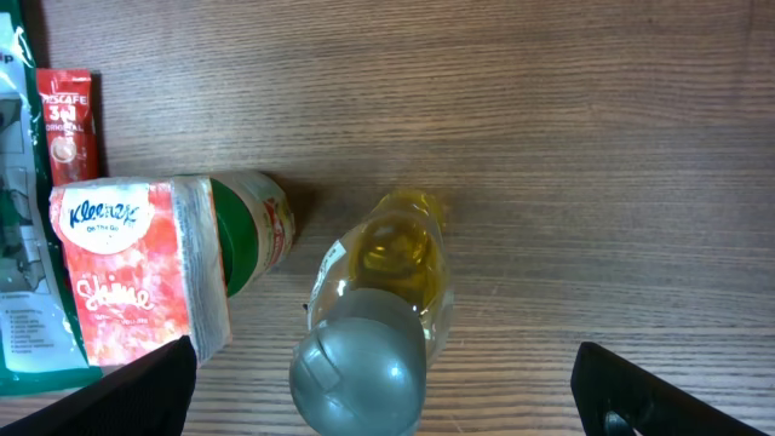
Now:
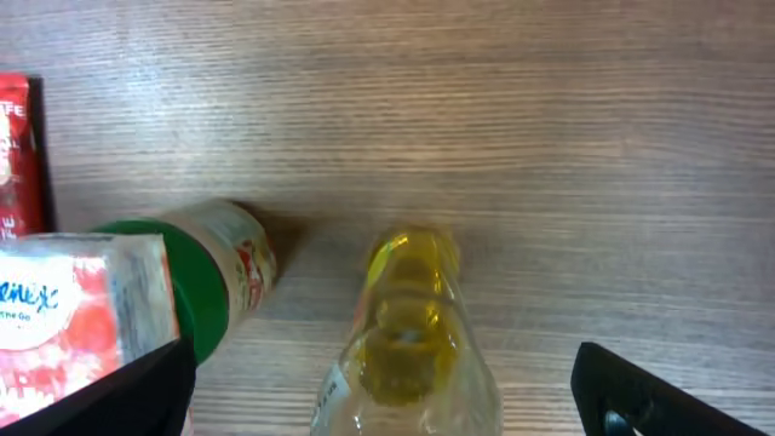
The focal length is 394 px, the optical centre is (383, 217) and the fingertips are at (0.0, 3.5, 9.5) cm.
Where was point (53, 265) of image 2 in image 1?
[135, 189]
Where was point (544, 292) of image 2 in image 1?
[527, 243]
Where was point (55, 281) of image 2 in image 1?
[136, 201]
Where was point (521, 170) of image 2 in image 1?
[503, 135]
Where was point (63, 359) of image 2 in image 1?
[141, 259]
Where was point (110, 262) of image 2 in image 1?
[175, 186]
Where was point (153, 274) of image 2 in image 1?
[203, 203]
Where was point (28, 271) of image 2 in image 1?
[116, 195]
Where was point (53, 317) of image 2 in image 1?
[134, 228]
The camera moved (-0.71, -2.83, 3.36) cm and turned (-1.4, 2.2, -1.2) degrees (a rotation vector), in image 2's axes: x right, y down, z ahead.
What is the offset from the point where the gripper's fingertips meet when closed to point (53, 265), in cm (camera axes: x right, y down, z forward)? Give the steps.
Match in image 1: (135, 189)
Lens distortion: small
With the camera's turn undone = (135, 189) rotated by (1.4, -2.2, 1.2) degrees = (114, 173)
Shift in y = 173 - 265 = -92 px
Pixels from centre = 173 - 217 = -44 px
Depth = (focal length * move down - pixels from centre * move ahead) / shift = (394 * (-2.83) - (-44) * 3.36) / (-92) = (-1115.02 - (-147.84)) / (-92) = -967.18 / (-92) = 10.5 cm
Right of the camera = (x - centre x) * depth / focal length = (53 - 383) * 10.5 / 394 = -8.8 cm
Down from the camera = (y - centre y) * depth / focal length = (265 - 217) * 10.5 / 394 = 1.3 cm
From the fingertips = (right, down, depth) - fingertips = (-8.8, 1.3, 10.5) - (0.0, 3.5, 9.5) = (-8.8, -2.2, 1.0) cm
If I closed now, would that point be between the fingertips? no
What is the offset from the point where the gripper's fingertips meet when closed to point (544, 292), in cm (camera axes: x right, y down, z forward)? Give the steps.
Match in image 1: (527, 243)
Lens distortion: small
With the camera's turn undone = (527, 243) rotated by (1.4, -2.2, 1.2) degrees = (509, 236)
Shift in y = 236 - 292 = -56 px
Pixels from centre = 236 - 217 = 19 px
Depth = (focal length * move down - pixels from centre * move ahead) / shift = (394 * (-2.83) - 19 * 3.36) / (-56) = (-1115.02 - 63.84) / (-56) = -1178.86 / (-56) = 21.1 cm
Right of the camera = (x - centre x) * depth / focal length = (544 - 383) * 21.1 / 394 = 8.6 cm
Down from the camera = (y - centre y) * depth / focal length = (292 - 217) * 21.1 / 394 = 4.0 cm
From the fingertips = (right, down, depth) - fingertips = (8.6, 4.0, 21.1) - (0.0, 3.5, 9.5) = (8.6, 0.5, 11.6) cm
If I closed now, would that point be between the fingertips? no
